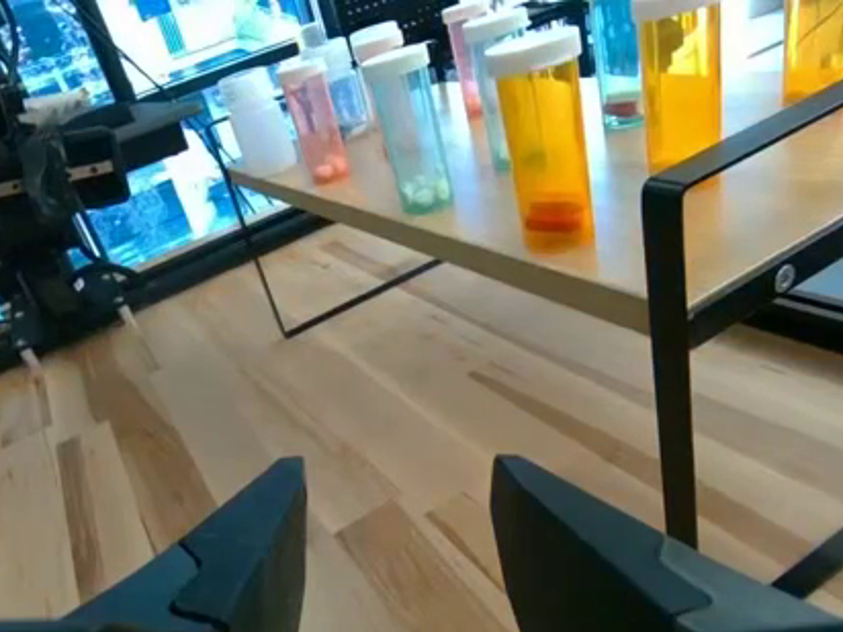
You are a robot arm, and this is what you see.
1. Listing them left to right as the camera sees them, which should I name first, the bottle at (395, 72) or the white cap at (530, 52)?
the bottle
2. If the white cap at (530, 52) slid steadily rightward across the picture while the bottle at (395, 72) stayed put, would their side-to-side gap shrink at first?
no
